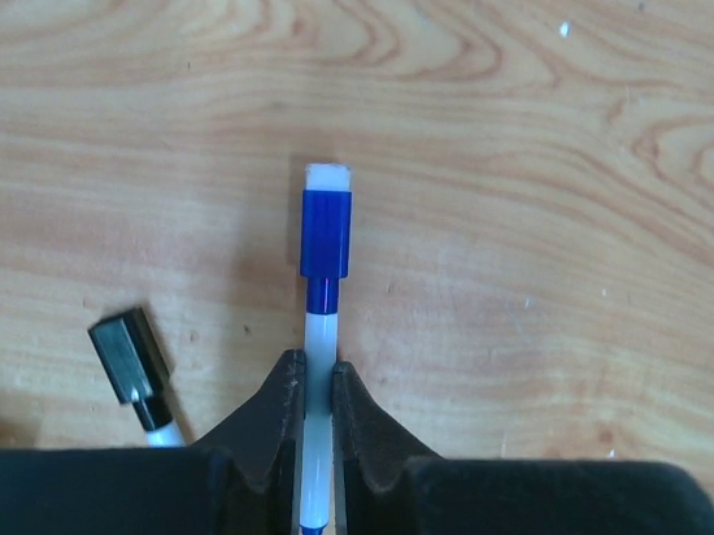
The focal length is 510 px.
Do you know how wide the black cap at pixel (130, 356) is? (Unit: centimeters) 1.5 centimeters.
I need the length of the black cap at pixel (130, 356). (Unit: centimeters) 3.4 centimeters.
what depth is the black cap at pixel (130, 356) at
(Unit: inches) 5.3 inches.
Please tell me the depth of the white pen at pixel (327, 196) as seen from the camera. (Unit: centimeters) 12.4 centimeters.
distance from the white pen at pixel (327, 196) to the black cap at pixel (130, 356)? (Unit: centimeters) 6.7 centimeters.
